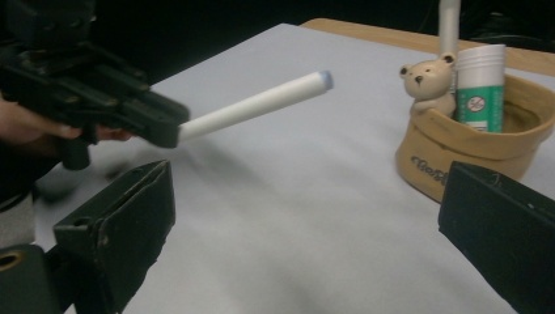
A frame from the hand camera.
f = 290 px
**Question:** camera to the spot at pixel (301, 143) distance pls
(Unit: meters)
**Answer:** About 0.301 m.

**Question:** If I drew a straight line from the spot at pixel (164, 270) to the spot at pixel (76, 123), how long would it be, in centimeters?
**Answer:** About 12.4 cm.

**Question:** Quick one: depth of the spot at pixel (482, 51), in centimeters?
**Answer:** About 17.8 cm.

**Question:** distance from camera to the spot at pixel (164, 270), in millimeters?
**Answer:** About 221 mm.

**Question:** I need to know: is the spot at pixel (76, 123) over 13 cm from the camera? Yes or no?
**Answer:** Yes.

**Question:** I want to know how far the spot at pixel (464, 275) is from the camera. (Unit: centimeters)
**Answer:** About 17.7 cm.

